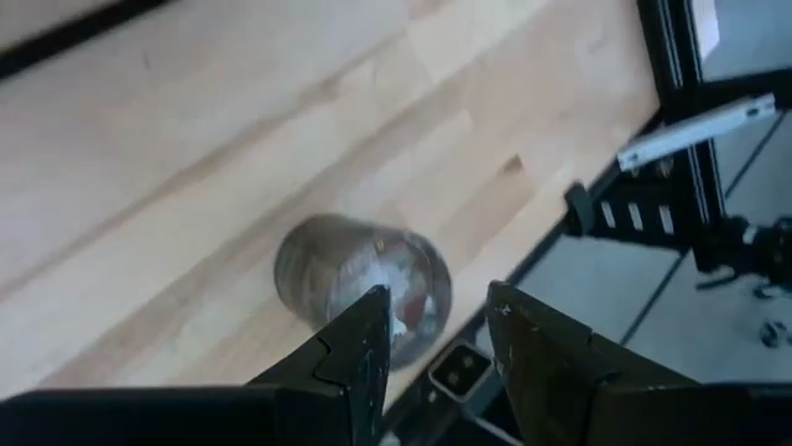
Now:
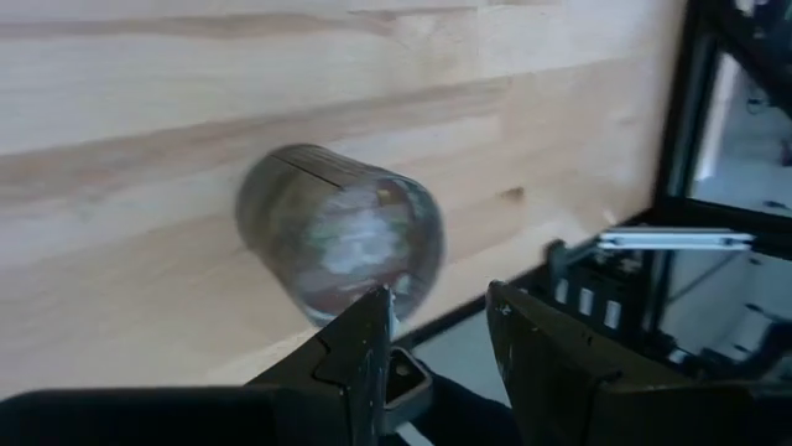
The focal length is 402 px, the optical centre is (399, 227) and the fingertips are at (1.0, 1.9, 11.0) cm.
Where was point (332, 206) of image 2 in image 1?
[343, 274]
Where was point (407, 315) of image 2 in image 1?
[442, 327]
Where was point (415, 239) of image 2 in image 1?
[423, 265]
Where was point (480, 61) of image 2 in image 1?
[427, 72]
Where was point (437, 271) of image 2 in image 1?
[451, 286]
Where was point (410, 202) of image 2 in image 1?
[406, 240]
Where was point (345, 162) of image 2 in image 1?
[343, 229]
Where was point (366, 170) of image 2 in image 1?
[359, 233]
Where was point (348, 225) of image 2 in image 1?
[363, 282]
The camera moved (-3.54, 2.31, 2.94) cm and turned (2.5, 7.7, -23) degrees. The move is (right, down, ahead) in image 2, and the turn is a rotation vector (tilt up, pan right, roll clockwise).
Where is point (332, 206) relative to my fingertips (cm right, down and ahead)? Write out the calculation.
Match in image 1: (343, 274)
Lens distortion: small
With the camera's turn undone = (343, 274) rotated by (-2.5, -7.7, 23) degrees = (269, 256)
Shift in x = 269 - 332 = -63 px
Pixels from centre = 269 - 399 = -130 px
Depth = (focal length × move right - pixels from centre × move ahead) / shift = (402 × (-3.54) - (-130) × 2.94) / (-63) = (-1423.08 - (-382.2)) / (-63) = -1040.88 / (-63) = 16.5 cm
Right of the camera = (x - centre x) × depth / focal length = (332 - 399) × 16.5 / 402 = -2.8 cm
Down from the camera = (y - centre y) × depth / focal length = (206 - 227) × 16.5 / 402 = -0.9 cm
Offset = (right, down, depth) - fingertips = (-2.8, -0.9, 16.5) - (1.0, 1.9, 11.0) = (-3.8, -2.8, 5.5) cm
Between the fingers? no
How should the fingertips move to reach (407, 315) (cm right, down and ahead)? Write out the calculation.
Match in image 1: (442, 327)
Lens distortion: small
With the camera's turn undone = (442, 327) rotated by (-2.5, -7.7, 23) degrees = (343, 344)
Shift in x = 343 - 407 = -64 px
Pixels from centre = 343 - 399 = -56 px
Depth = (focal length × move right - pixels from centre × move ahead) / shift = (402 × (-3.54) - (-56) × 2.94) / (-64) = (-1423.08 - (-164.64)) / (-64) = -1258.44 / (-64) = 19.7 cm
Right of the camera = (x - centre x) × depth / focal length = (407 - 399) × 19.7 / 402 = 0.4 cm
Down from the camera = (y - centre y) × depth / focal length = (315 - 227) × 19.7 / 402 = 4.3 cm
Offset = (right, down, depth) - fingertips = (0.4, 4.3, 19.7) - (1.0, 1.9, 11.0) = (-0.6, 2.4, 8.7) cm
Between the fingers? no
